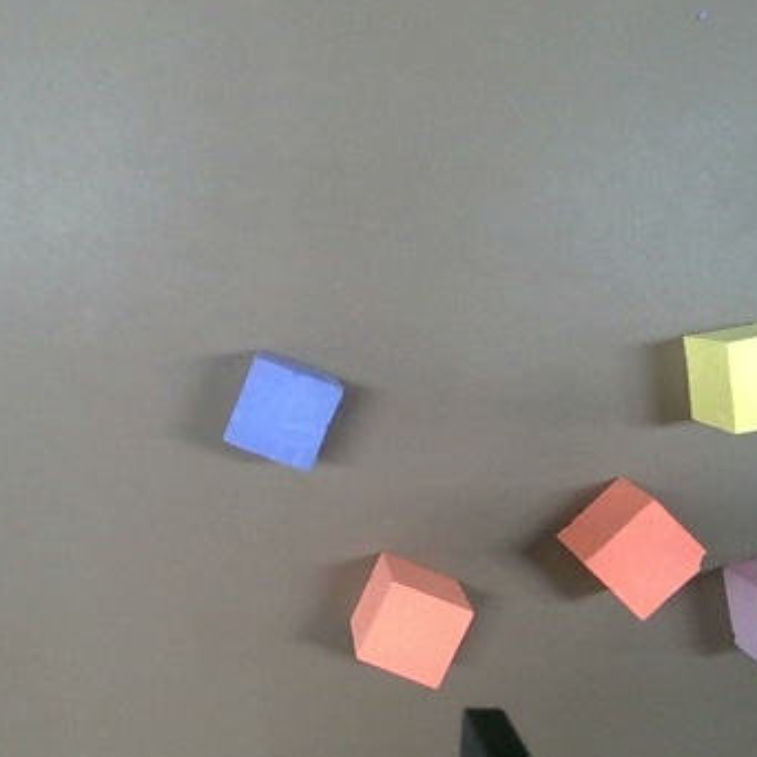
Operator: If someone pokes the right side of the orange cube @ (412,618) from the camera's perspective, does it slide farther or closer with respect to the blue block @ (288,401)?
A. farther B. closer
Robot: B.
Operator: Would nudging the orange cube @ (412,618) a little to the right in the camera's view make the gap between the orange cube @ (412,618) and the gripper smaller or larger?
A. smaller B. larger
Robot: B.
